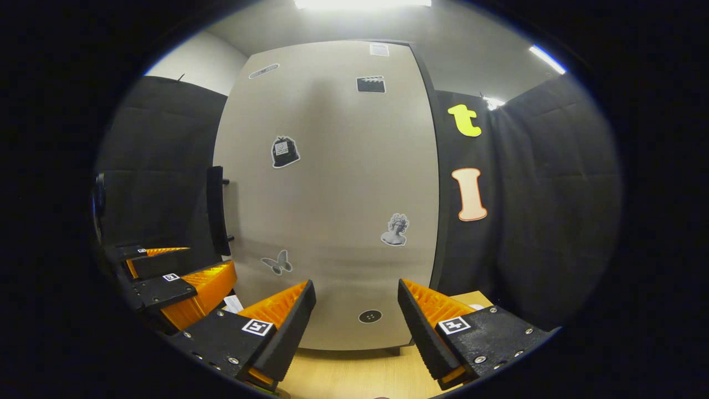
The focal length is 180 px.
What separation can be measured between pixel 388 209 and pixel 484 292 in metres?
0.852

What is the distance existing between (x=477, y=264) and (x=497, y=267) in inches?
5.58

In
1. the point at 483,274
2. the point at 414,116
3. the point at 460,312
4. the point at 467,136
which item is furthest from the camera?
the point at 467,136

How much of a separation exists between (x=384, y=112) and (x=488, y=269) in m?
0.871

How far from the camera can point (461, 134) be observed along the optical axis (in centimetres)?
77.4

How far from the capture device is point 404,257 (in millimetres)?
249

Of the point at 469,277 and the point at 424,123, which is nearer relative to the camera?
the point at 424,123

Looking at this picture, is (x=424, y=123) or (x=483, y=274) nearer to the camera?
(x=424, y=123)

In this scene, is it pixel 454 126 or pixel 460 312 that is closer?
pixel 460 312

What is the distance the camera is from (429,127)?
237 mm

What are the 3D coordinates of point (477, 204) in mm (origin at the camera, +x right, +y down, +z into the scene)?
(570, 2, 679)

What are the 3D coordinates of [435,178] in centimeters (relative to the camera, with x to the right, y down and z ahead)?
(12.0, -4.3, 24.4)

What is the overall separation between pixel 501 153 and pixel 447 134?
1.115 ft

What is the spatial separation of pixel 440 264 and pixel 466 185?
62.6cm

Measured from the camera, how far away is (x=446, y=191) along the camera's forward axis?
0.812ft

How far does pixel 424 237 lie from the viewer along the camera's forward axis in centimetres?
24.8

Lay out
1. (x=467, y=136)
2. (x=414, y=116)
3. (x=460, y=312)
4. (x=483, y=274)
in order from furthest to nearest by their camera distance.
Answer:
(x=467, y=136) → (x=483, y=274) → (x=414, y=116) → (x=460, y=312)

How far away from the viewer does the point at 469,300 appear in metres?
0.493

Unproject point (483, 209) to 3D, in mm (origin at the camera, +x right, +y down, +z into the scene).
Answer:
(600, 29, 670)

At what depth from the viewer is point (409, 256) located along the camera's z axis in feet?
0.817

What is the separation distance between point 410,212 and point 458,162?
707 millimetres

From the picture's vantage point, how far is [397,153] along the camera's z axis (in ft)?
0.783

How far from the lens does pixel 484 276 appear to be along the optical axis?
0.609 meters
